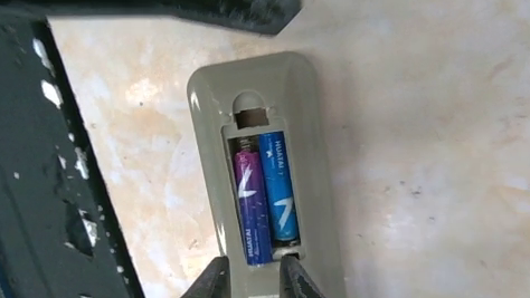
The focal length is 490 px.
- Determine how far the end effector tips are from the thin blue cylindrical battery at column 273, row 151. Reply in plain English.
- Straight-line range from the fingertips to the thin blue cylindrical battery at column 273, row 151: 0.049 meters.
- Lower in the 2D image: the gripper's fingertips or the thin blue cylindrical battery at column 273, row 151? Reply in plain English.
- The gripper's fingertips are lower in the 2D image.
